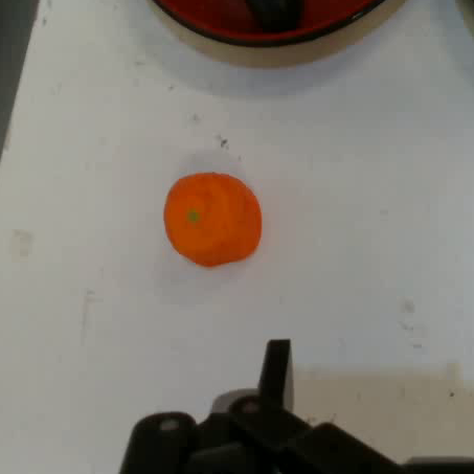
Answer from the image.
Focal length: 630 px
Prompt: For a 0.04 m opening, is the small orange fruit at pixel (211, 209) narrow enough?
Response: No

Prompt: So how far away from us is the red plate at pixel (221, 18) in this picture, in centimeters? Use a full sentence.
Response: From the lens, the red plate at pixel (221, 18) is about 46.8 cm away.

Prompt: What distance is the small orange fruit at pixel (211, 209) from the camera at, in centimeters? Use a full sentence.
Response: Looking through the camera, the small orange fruit at pixel (211, 209) is about 40.3 cm away.

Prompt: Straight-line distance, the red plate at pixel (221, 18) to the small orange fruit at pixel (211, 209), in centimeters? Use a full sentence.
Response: The straight-line distance between the red plate at pixel (221, 18) and the small orange fruit at pixel (211, 209) is 15.8 cm.

